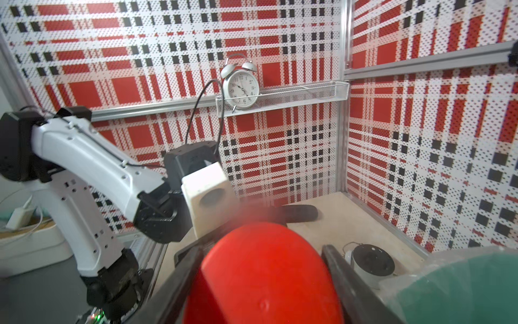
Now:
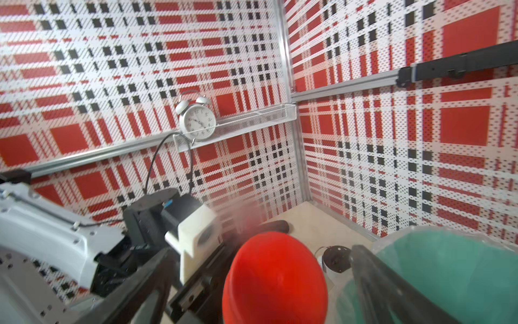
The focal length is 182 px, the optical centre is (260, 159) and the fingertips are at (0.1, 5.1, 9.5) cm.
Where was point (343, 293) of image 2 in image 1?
[395, 301]
